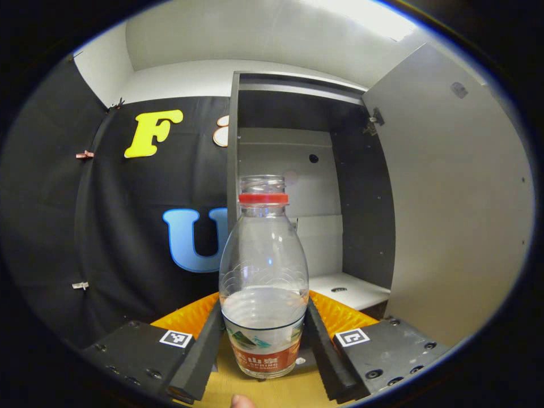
Prompt: Find a bottle. Give the pixel, then the depth in inches.
Response: (264, 277), 3.7 inches

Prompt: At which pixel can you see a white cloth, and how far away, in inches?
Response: I don't see any white cloth in this image.

Prompt: Do you have the open cabinet in sight?
Response: yes

Prompt: How far does the point at (175, 198) lie from the point of view of this shot? Tell me briefly.
Response: Depth: 26.2 inches.

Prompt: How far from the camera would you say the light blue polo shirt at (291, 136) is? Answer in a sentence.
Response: I don't see the light blue polo shirt anywhere in the frame.

Prompt: How far into the scene is the point at (301, 288), counting from the camera? Tell me briefly.
Response: 4.0 inches, roughly.

